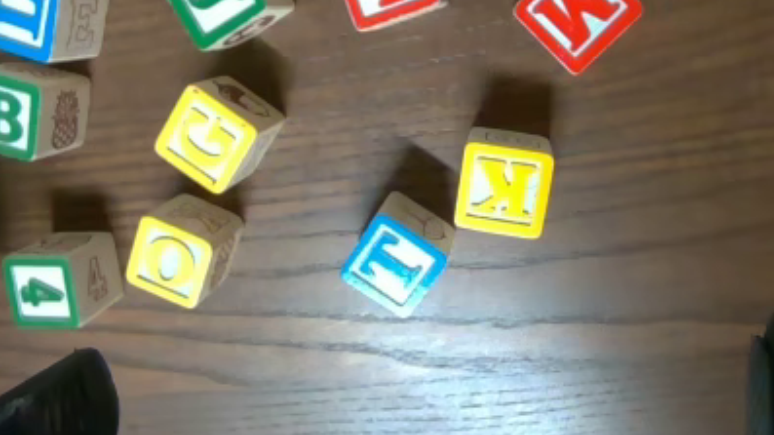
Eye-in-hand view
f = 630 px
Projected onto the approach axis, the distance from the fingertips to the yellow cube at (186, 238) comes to 0.129 meters.
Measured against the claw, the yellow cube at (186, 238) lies left.
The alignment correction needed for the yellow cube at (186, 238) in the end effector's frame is 0.087 meters to the left and 0.055 meters down.
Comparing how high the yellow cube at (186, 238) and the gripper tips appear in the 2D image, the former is higher.
